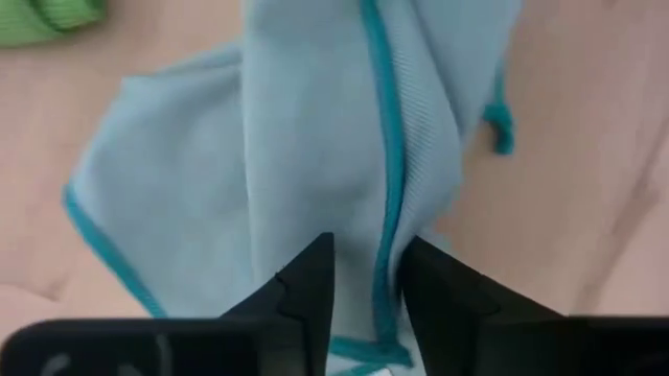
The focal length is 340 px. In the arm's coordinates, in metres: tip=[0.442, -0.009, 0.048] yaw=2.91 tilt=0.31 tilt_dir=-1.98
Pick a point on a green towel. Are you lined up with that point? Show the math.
Green towel: at (36, 20)
Where the gripper would land: (366, 247)
Offset right in the image ≈ -0.127 m
Offset up in the image ≈ 0.087 m
Image right, in the arm's axes = (cos(yaw), sin(yaw)) = (cos(2.91), sin(2.91)) = (-0.973, 0.230)
Image up, in the arm's axes = (-sin(yaw), cos(yaw)) = (-0.230, -0.973)
Move = offset right × image right + offset up × image up = -0.127 × (-0.973, 0.230) + 0.087 × (-0.230, -0.973) = (0.104, -0.114) m
New position = tip + move = (0.442, -0.009) + (0.104, -0.114) = (0.546, -0.123) m
Distance to move = √(0.104² + (-0.114)²) = 0.154 m
Lined up (within 0.02 m)? 0.154 ≥ 0.02, so no
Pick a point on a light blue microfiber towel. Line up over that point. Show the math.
Light blue microfiber towel: at (289, 139)
Where the gripper would land: (366, 247)
Offset right in the image ≈ -0.026 m
Offset up in the image ≈ 0.037 m
Image right, in the arm's axes = (cos(yaw), sin(yaw)) = (cos(2.91), sin(2.91)) = (-0.973, 0.230)
Image up, in the arm's axes = (-sin(yaw), cos(yaw)) = (-0.230, -0.973)
Move = offset right × image right + offset up × image up = -0.026 × (-0.973, 0.230) + 0.037 × (-0.230, -0.973) = (0.017, -0.042) m
New position = tip + move = (0.442, -0.009) + (0.017, -0.042) = (0.459, -0.051) m
Distance to move = √(0.017² + (-0.042)²) = 0.045 m
Lined up before the move (within 0.02 m)? 0.045 ≥ 0.02, so no
